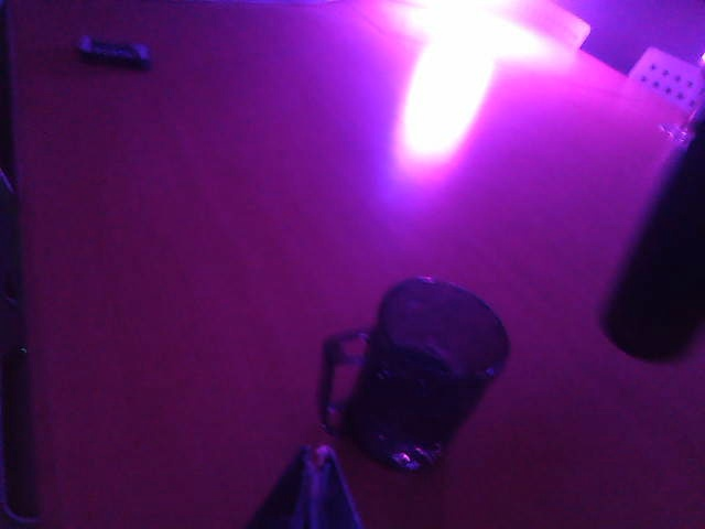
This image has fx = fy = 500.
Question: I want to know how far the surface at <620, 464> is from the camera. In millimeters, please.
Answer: 350 millimetres

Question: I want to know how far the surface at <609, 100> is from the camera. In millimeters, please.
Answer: 1072 millimetres

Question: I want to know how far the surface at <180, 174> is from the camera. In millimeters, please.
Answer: 490 millimetres

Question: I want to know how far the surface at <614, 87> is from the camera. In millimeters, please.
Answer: 1165 millimetres

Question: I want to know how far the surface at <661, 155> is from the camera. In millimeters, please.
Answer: 875 millimetres

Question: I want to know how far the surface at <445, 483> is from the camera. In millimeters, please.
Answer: 307 millimetres

